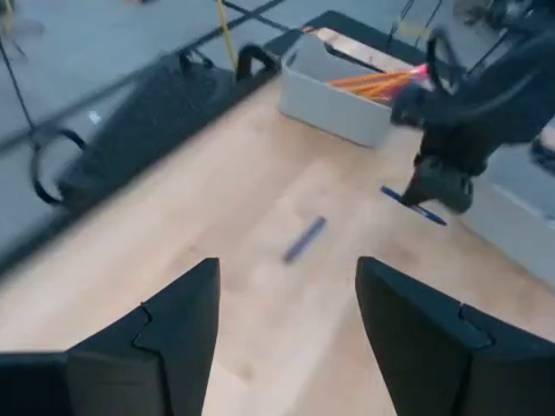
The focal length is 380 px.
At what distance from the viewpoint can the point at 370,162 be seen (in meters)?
0.58

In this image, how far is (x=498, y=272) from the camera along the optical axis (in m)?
0.49

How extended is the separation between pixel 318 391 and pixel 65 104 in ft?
6.41

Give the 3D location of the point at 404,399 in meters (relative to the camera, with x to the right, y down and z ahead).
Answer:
(0.027, 0.041, 0.081)

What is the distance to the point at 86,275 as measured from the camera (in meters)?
0.38

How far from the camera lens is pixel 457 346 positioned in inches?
2.50

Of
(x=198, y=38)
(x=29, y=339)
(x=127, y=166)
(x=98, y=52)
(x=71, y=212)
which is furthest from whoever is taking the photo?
(x=198, y=38)

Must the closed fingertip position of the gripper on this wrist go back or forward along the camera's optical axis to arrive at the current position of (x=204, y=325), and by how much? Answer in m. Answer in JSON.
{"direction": "back", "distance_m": 0.027}

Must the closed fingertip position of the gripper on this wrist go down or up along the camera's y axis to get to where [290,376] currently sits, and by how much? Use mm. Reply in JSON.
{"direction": "down", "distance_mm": 141}

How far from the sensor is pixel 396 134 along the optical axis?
63.4 cm

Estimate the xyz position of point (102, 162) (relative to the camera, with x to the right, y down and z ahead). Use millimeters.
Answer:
(-407, -106, 843)

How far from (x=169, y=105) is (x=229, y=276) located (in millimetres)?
740

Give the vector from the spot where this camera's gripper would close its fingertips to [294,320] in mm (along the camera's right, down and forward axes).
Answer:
(13, 98, 284)

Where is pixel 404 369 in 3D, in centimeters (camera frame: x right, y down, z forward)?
(2.7, 3.5, 8.1)

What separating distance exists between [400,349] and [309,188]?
1.450 feet

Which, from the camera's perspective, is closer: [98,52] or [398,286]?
[398,286]

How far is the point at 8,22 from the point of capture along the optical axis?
215.9cm

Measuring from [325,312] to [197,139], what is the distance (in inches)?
11.93

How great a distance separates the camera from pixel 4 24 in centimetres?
213.3

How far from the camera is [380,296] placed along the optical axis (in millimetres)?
90

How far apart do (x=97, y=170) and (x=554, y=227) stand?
2.709 feet

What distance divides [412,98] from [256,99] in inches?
12.03

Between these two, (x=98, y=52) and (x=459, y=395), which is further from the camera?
(x=98, y=52)

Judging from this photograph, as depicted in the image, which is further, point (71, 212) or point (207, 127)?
point (207, 127)

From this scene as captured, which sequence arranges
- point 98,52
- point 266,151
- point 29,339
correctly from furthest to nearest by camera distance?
point 98,52, point 266,151, point 29,339

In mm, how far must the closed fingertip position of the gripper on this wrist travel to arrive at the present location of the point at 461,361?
55

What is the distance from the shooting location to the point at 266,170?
52.7cm
